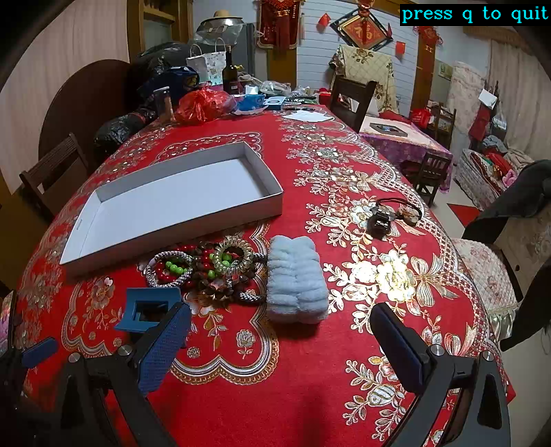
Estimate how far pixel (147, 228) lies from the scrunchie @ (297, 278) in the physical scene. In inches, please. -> 9.1 inches
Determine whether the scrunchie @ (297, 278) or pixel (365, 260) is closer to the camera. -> the scrunchie @ (297, 278)
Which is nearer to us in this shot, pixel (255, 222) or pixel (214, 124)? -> pixel (255, 222)
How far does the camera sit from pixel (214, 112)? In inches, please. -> 25.4 inches
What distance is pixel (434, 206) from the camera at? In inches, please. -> 60.8 inches
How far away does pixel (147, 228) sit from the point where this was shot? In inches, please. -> 10.4 inches
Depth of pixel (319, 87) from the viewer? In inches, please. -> 86.0 inches
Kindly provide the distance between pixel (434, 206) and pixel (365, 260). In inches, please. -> 76.2 inches
